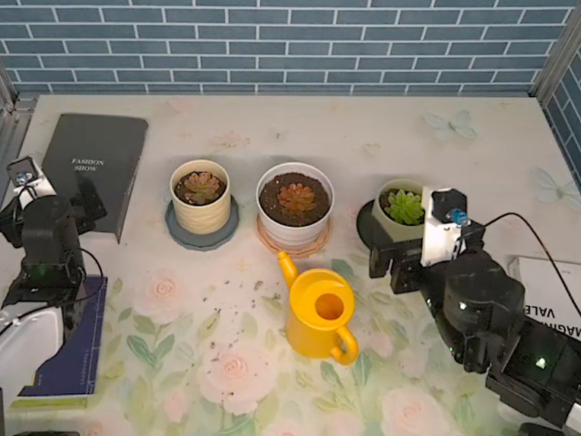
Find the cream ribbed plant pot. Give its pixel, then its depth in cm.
(200, 188), 96.9 cm
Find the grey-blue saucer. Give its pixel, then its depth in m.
(199, 242), 0.991 m
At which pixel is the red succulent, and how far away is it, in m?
(298, 198), 0.935 m
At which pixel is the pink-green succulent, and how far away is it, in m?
(196, 187), 0.971 m
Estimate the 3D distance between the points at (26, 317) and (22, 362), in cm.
6.5
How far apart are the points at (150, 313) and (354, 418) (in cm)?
35.6
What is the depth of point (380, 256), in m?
0.660
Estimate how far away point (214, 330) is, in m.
0.899
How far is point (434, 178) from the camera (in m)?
1.103
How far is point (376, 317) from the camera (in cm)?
91.5
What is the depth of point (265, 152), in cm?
114.1
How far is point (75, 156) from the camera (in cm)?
108.2
